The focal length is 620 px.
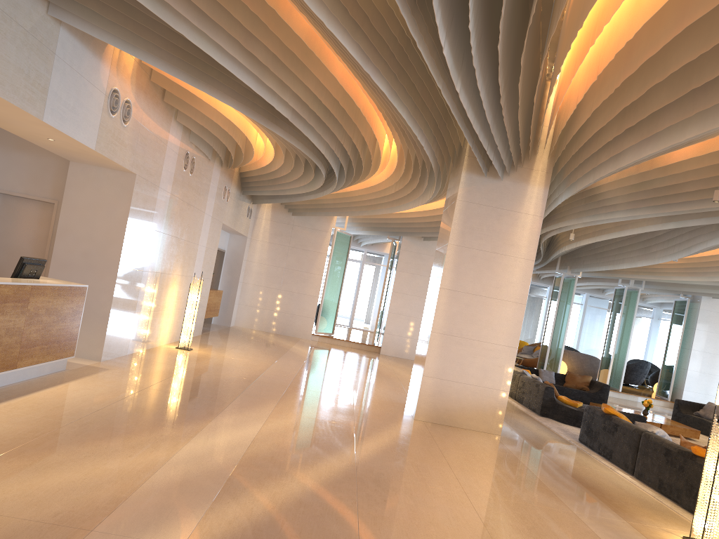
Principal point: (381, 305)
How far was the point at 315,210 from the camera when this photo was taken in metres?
17.1

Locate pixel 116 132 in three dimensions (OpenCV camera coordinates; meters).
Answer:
(-3.21, -2.09, 7.55)

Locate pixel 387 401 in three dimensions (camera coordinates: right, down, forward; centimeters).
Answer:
(10, 152, 980)

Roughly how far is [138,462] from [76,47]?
13.9ft

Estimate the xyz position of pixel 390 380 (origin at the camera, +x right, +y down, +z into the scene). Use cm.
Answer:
(20, 151, 1264)

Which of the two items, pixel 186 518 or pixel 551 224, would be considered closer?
pixel 186 518

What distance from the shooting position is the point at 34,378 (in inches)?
266

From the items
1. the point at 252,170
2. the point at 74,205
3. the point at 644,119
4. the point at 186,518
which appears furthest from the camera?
the point at 252,170

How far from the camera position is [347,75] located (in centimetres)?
735

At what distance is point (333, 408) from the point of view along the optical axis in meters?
8.39

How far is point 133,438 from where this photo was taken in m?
5.25

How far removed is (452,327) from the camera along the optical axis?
870 cm

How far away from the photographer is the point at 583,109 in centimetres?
683

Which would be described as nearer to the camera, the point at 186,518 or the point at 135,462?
the point at 186,518

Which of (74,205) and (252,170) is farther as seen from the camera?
(252,170)

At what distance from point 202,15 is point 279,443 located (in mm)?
3961

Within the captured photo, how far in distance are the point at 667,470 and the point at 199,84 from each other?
6770 millimetres

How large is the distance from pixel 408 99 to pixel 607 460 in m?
5.39

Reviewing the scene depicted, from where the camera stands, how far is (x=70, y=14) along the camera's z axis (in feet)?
18.8

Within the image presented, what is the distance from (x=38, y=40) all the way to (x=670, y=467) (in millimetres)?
7571

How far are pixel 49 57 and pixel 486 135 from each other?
451cm

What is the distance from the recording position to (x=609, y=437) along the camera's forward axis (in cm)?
840

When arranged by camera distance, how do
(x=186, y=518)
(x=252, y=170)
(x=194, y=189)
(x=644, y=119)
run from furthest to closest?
(x=252, y=170) → (x=194, y=189) → (x=644, y=119) → (x=186, y=518)
